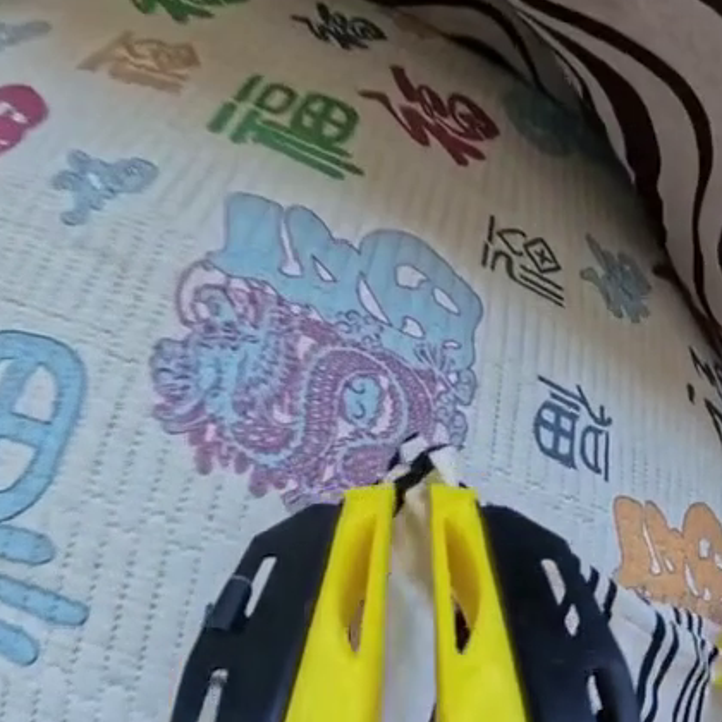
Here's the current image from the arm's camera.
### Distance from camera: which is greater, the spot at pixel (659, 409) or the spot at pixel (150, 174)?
the spot at pixel (659, 409)

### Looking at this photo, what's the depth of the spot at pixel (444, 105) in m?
about 0.399 m

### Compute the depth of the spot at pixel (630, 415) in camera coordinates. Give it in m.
about 0.307 m

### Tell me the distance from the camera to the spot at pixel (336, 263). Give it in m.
about 0.269 m

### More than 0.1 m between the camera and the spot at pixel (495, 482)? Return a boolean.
true

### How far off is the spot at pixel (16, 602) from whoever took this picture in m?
about 0.145 m

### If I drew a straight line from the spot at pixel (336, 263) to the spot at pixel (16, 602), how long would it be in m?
about 0.222 m

